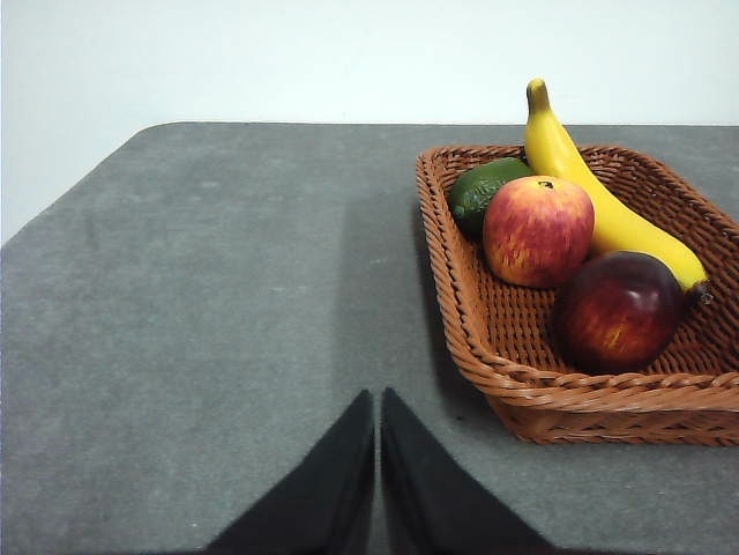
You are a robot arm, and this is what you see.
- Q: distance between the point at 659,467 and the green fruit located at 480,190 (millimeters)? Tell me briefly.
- I'd say 212 mm.
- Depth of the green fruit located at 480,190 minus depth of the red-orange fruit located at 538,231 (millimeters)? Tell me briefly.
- 62 mm farther.
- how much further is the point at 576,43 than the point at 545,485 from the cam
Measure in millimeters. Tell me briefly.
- 416 mm more distance.
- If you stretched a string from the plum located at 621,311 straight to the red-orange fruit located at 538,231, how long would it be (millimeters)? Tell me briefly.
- It's about 80 mm.
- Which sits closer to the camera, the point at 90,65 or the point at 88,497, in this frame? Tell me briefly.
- The closer one is the point at 88,497.
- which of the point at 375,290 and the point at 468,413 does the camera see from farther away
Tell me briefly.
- Looks like the point at 375,290.
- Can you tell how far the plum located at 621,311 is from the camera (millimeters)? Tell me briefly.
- It's 258 mm away.
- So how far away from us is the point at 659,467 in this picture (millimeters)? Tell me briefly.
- The point at 659,467 sits about 249 mm away.
